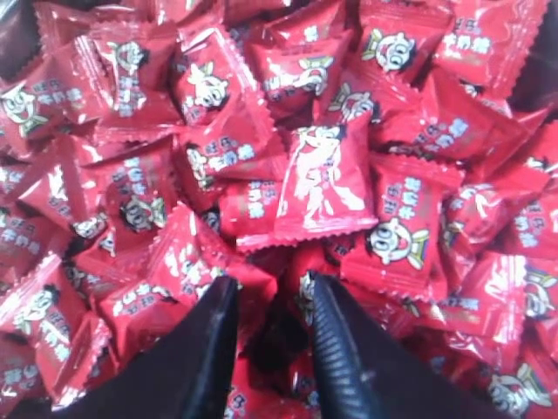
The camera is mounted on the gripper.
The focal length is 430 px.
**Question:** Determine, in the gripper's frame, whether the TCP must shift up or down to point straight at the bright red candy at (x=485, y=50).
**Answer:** up

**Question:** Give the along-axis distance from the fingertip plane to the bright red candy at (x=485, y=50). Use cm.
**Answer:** 3.1

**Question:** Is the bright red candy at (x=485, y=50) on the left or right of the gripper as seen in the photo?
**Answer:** right

